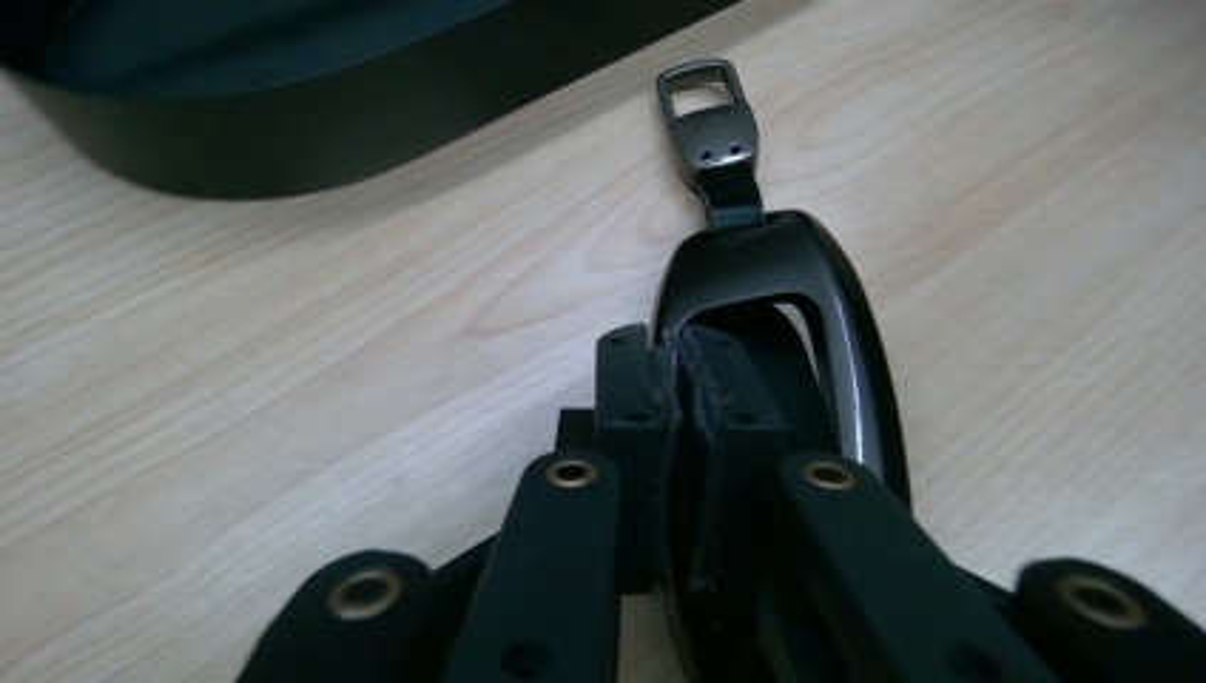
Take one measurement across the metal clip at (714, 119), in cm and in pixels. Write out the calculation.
Physical size ≈ 2.1 cm
Edge pixels: (668, 133), (750, 110)
Size in pixels = √((750 − 668)² + (133 − 110)²) = 85 px
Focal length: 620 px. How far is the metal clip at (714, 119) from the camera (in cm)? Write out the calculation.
Distance = focal length × physical size / size in pixels = 620 × 2.1 / 85 = 15.3 cm
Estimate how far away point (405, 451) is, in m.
0.121
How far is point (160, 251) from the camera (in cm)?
14.7
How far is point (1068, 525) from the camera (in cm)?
11.0
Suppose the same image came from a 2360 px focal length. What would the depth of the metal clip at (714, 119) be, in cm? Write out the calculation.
Distance = focal length × physical size / size in pixels = 2360 × 2.1 / 85 = 58.3 cm
